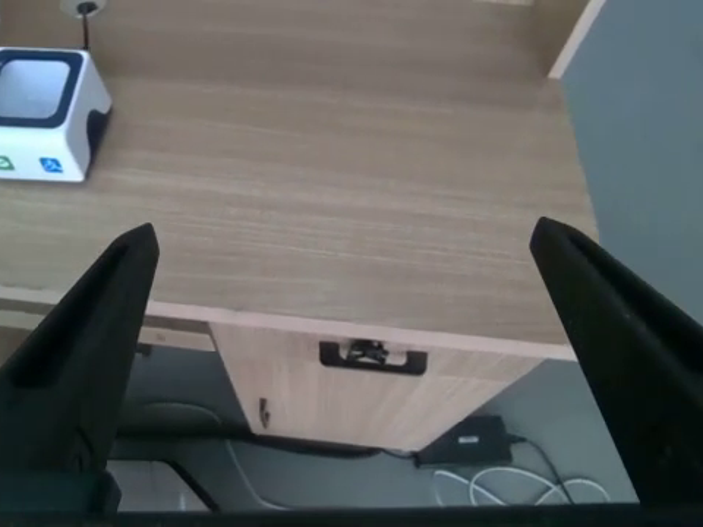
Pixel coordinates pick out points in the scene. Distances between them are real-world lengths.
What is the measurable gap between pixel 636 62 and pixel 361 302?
190.3 cm

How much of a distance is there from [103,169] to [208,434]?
72.1cm

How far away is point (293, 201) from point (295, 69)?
195mm

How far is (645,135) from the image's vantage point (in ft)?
5.309

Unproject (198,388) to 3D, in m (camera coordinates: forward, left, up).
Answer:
(1.039, 0.340, -0.279)

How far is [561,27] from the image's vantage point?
56.5 cm

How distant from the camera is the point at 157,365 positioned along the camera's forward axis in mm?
1049

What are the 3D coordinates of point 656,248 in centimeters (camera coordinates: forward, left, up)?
(136.5, -81.8, 4.1)

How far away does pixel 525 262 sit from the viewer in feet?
1.498

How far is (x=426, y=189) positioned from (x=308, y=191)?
118 millimetres

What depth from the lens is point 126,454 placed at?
95.8 centimetres

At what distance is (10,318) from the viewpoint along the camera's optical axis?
478mm

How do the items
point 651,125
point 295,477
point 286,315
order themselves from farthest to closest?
point 651,125 → point 295,477 → point 286,315

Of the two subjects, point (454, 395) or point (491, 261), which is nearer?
point (491, 261)

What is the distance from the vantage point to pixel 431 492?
1014 millimetres

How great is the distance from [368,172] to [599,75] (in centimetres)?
163.3

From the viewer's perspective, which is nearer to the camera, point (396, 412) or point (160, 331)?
point (160, 331)

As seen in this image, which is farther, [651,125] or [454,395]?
[651,125]

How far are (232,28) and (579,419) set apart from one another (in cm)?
107.2

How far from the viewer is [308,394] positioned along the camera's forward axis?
0.644 meters

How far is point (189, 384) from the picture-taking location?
1.041m

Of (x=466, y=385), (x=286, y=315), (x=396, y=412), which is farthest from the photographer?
(x=396, y=412)

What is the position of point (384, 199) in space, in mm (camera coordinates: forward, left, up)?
(470, -32, 62)
